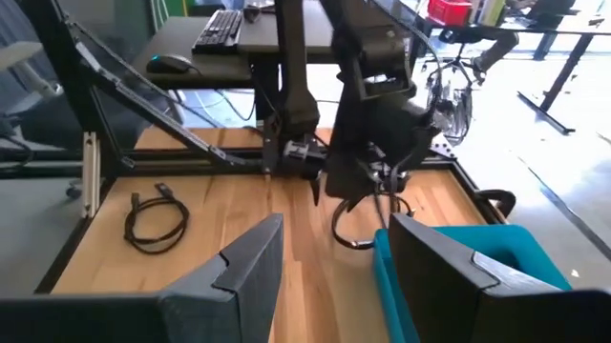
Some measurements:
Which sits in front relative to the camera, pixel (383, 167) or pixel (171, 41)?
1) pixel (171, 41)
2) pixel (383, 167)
2) pixel (383, 167)
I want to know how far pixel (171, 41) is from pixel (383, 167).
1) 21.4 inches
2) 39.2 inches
2) 39.2 inches
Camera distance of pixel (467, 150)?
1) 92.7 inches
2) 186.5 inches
1) 92.7 inches
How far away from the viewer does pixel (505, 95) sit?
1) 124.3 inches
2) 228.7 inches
1) 124.3 inches
